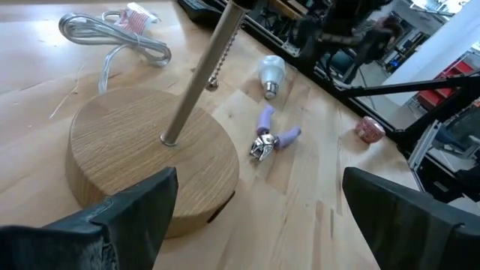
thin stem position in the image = [202, 75]
